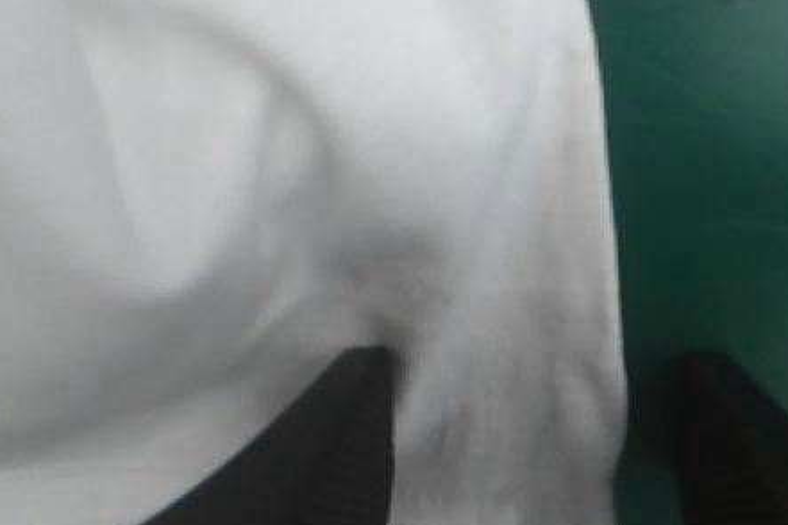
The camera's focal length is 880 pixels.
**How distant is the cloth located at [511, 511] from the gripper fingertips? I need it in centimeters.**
1.4

